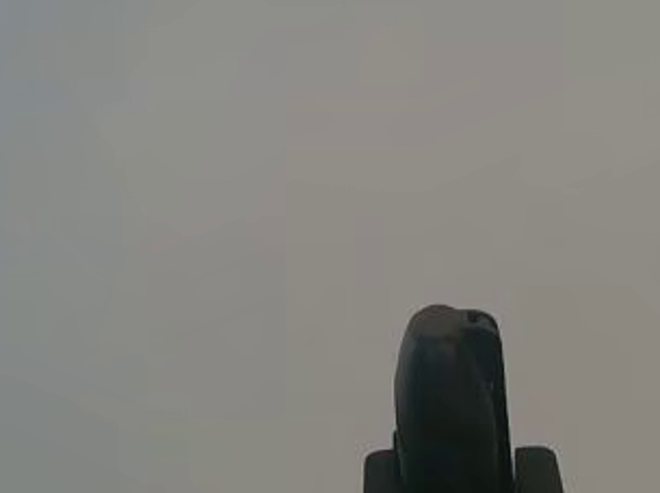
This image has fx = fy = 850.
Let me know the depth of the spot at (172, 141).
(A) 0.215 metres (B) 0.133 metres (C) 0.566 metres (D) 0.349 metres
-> C
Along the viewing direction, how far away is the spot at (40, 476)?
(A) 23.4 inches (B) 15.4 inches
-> A
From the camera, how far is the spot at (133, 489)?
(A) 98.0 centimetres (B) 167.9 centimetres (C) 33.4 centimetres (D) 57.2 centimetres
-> D
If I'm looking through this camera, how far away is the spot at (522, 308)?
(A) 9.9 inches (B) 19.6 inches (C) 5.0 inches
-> B
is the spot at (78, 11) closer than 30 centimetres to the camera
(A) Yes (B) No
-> B
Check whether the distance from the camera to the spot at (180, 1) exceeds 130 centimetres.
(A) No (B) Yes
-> A
